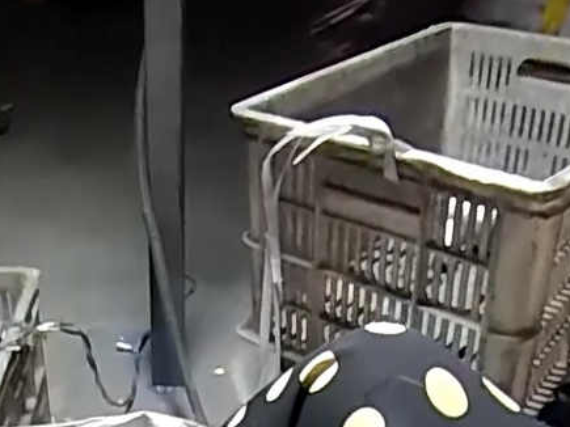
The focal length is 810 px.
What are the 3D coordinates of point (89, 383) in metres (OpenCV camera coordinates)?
(-0.302, 0.263, 1.238)

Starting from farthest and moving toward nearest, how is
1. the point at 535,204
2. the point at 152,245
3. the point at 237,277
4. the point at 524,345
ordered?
the point at 237,277 → the point at 152,245 → the point at 524,345 → the point at 535,204

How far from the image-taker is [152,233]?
1.109m

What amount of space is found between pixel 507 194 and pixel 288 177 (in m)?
0.210

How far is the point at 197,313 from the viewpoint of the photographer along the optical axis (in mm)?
1490

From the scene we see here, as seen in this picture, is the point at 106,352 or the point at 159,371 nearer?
the point at 159,371

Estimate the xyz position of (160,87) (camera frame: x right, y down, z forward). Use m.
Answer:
(-0.161, -0.164, 1.035)

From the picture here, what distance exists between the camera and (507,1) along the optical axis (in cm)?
263.4

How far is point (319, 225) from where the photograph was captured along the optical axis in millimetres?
769

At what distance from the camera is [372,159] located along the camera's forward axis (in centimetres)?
68.5

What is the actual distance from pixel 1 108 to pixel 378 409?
205.3 cm

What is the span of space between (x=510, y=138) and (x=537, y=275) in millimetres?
468

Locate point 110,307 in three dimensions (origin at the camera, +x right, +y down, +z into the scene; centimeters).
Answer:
(-31.2, 16.8, 143.2)

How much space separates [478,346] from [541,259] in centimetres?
9.8

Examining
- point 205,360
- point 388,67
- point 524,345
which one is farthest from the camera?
point 205,360

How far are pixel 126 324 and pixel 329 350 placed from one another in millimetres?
1045

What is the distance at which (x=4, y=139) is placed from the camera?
2.325 m

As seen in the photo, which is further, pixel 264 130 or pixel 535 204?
pixel 264 130

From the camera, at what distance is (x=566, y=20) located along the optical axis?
2.447 meters

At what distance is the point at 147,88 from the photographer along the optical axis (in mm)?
1041

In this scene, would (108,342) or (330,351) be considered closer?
(330,351)

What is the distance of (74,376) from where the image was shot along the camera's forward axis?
4.019ft

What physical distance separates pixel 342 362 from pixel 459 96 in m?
0.739
